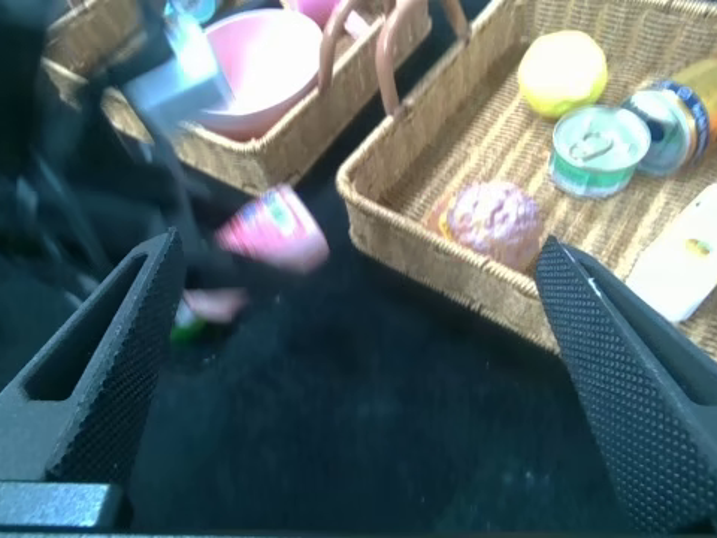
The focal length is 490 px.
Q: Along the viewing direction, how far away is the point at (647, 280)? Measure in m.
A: About 0.327m
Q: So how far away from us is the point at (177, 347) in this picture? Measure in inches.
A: About 15.1in
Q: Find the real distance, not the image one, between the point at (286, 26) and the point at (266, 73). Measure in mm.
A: About 49mm
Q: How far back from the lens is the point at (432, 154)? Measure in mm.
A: About 447mm
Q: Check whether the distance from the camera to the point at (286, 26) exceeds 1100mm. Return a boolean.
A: False
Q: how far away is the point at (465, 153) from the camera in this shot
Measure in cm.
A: About 44.2cm
